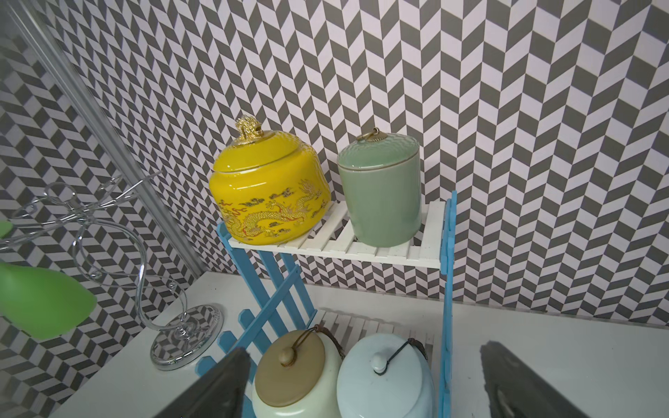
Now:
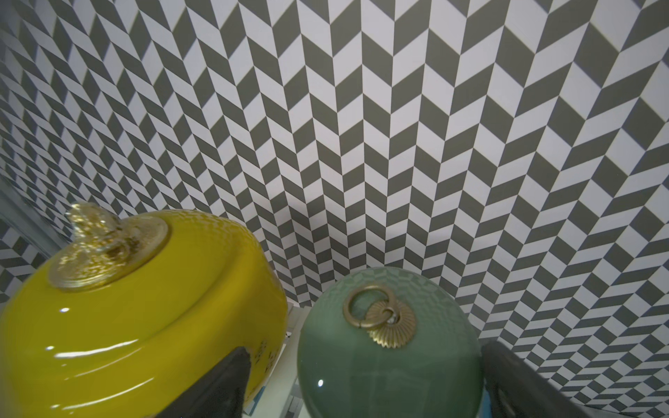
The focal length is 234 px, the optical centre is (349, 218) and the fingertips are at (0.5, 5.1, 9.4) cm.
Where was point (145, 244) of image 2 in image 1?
[266, 133]
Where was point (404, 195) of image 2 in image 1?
[400, 103]
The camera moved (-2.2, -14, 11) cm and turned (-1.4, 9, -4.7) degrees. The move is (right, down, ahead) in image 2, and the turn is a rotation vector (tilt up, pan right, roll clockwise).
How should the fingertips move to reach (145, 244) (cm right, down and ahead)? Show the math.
Match in image 1: (266, 133)
Lens distortion: small, but non-square pixels can throw off triangulation
Depth ≈ 12.4 cm
Right of the camera = (x - centre x) * depth / focal length = (145 - 349) * 12.4 / 234 = -10.8 cm
Down from the camera = (y - centre y) * depth / focal length = (244 - 218) * 12.4 / 234 = 1.4 cm
Offset = (right, down, depth) - fingertips = (-10.8, 1.4, 12.4) - (0.5, 5.1, 9.4) = (-11.3, -3.7, 3.0) cm
Between the fingers? no
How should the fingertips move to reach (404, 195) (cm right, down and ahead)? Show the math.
Match in image 1: (400, 103)
Lens distortion: small, but non-square pixels can throw off triangulation
Depth ≈ 24.0 cm
Right of the camera ≈ 5.5 cm
Down from the camera ≈ -2.2 cm
Offset = (right, down, depth) - fingertips = (5.5, -2.2, 24.0) - (0.5, 5.1, 9.4) = (5.0, -7.3, 14.6) cm
Between the fingers? no
